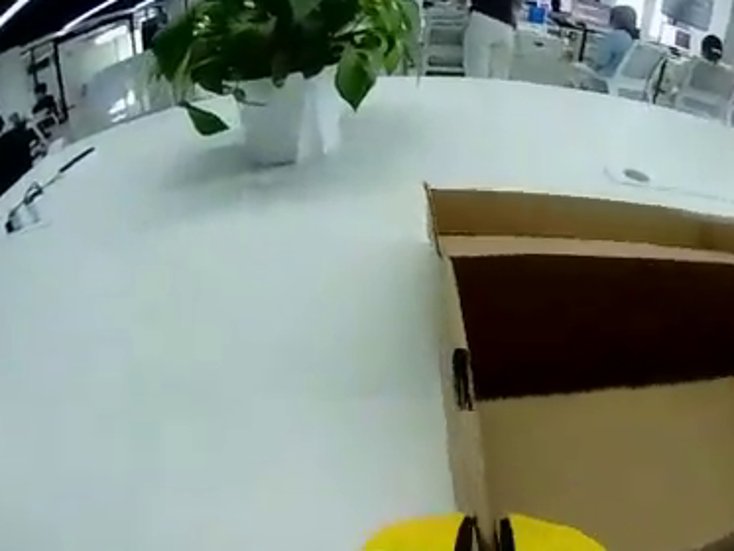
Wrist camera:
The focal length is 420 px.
**what depth is point x=697, y=103 at**
about 209.6 centimetres

**Which object has the greater depth, the shoe box at x=656, y=402 or the potted plant at x=288, y=38?**
the potted plant

**Does point x=317, y=130 sit beyond the 30 centimetres mark from the camera? Yes or no?**
yes

**Between the shoe box at x=656, y=402 and the wide round white table at x=134, y=343, how far is it?**
about 40.2 centimetres

**Give me the direct distance from the potted plant at x=288, y=38 to point x=605, y=174.**
about 43.9 centimetres

**how much deeper in the frame is the wide round white table at x=134, y=343 than point x=561, y=323**
about 10.4 centimetres

